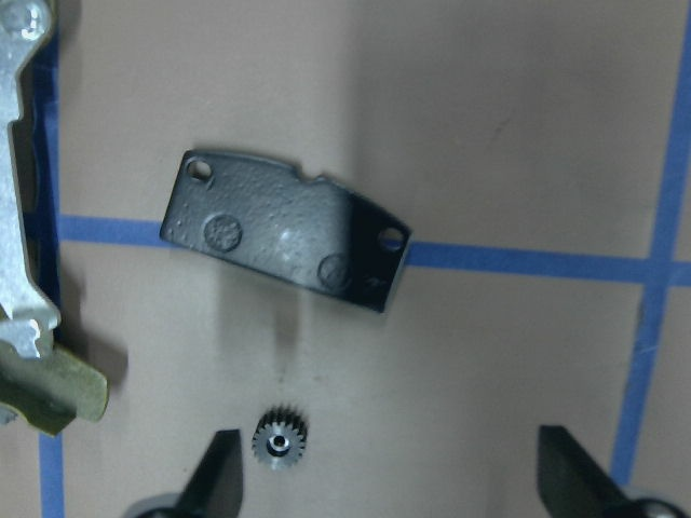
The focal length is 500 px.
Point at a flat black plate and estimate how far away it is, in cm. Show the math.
Position in the image: (286, 229)
Endpoints: (174, 185), (404, 260)
Apparent size = √((404 - 174)² + (260 - 185)²) = 242 px
Physical size ≈ 8.9 cm
Distance = focal length · physical size / apparent size = 500 · 8.9 / 242 = 18.4 cm
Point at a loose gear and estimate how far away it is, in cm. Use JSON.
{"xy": [282, 438], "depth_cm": 21.1}
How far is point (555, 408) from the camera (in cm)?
21.2
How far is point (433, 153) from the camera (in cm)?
19.2
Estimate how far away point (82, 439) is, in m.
0.210
